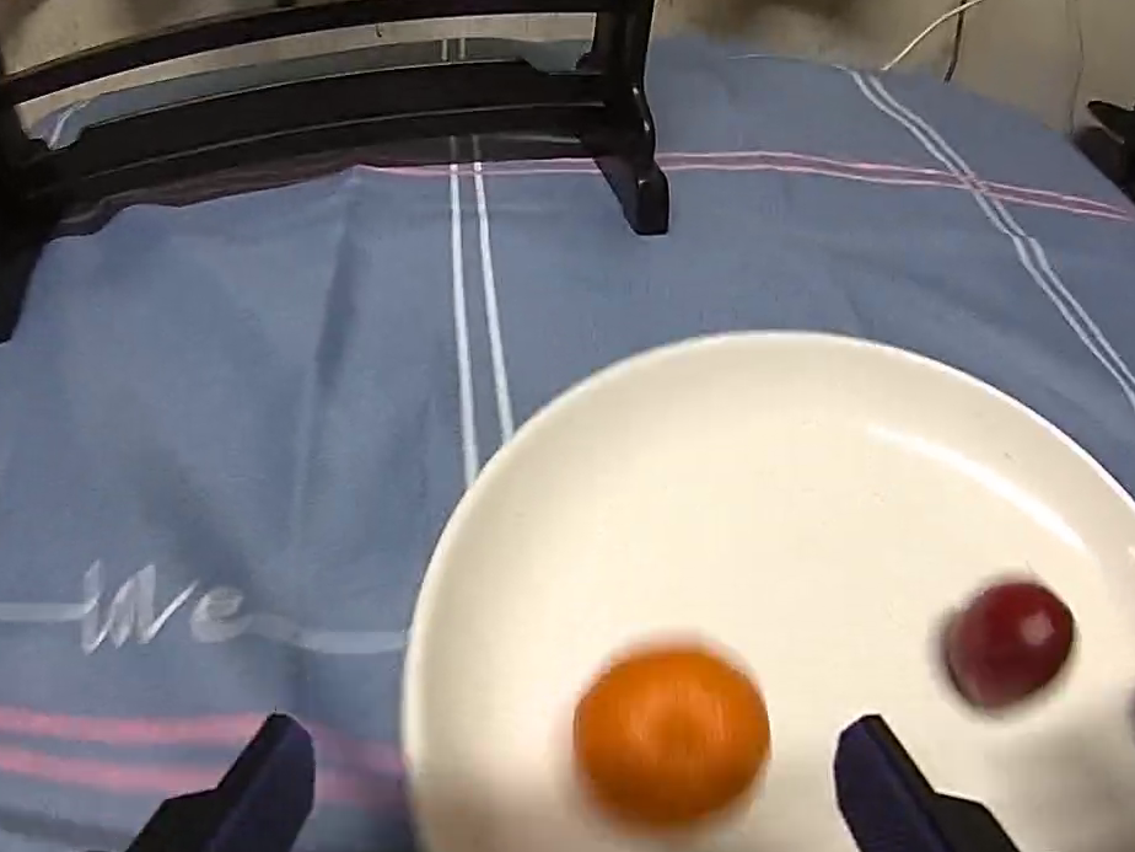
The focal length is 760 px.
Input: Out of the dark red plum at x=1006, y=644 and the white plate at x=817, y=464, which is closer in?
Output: the dark red plum
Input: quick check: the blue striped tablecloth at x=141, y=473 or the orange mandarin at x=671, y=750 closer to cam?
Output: the orange mandarin
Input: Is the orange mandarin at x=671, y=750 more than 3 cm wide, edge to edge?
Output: yes
